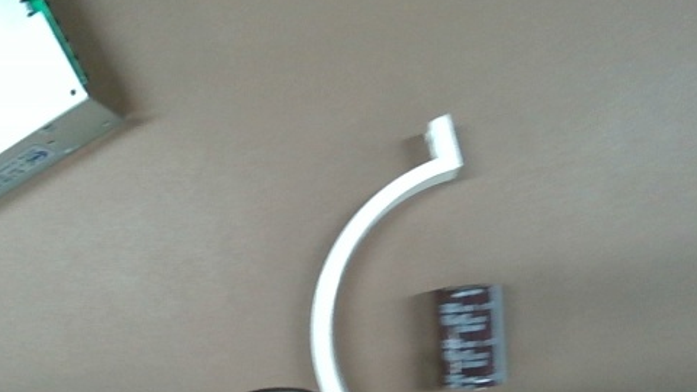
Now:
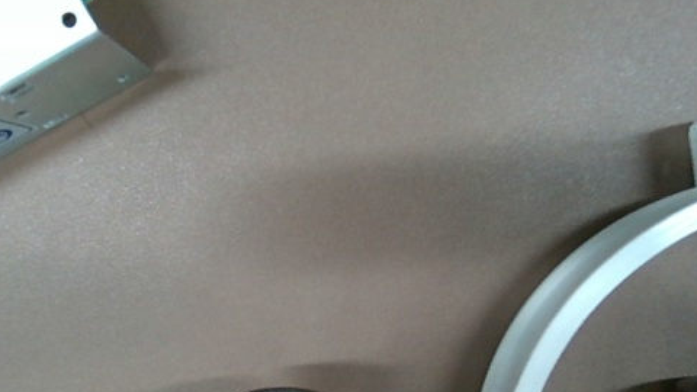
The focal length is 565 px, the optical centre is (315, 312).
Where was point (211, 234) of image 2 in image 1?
[157, 209]
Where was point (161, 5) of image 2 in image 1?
[129, 85]
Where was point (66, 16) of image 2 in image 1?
[72, 91]
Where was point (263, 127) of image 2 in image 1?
[185, 147]
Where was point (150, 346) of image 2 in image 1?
[122, 278]
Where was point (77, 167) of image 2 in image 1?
[83, 175]
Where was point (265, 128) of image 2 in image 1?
[185, 148]
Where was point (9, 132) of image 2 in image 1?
[45, 153]
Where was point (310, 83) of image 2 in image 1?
[209, 122]
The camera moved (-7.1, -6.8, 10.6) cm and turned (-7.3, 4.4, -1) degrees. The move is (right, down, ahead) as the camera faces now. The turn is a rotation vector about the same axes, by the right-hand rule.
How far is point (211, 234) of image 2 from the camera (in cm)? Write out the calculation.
Match in image 1: (157, 209)
Lens distortion: small
With the camera's turn undone = (157, 209) rotated by (7.3, -4.4, 1) degrees = (105, 125)
Shift in y = 125 - 234 = -109 px
Pixels from centre = 125 - 312 = -187 px
Depth = (focal length × move down - pixels from centre × move ahead) / shift = (565 × (-6.8) - (-187) × 10.6) / (-109) = (-3842 - (-1982.2)) / (-109) = -1859.8 / (-109) = 17.1 cm
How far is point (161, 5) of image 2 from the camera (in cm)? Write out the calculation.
Match in image 1: (129, 85)
Lens distortion: small
With the camera's turn undone = (129, 85) rotated by (7.3, -4.4, 1) degrees = (71, -16)
Shift in x = 71 - 161 = -90 px
Pixels from centre = 71 - 315 = -244 px
Depth = (focal length × move right - pixels from centre × move ahead) / shift = (565 × (-7.1) - (-244) × 10.6) / (-90) = (-4011.5 - (-2586.4)) / (-90) = -1425.1 / (-90) = 15.8 cm
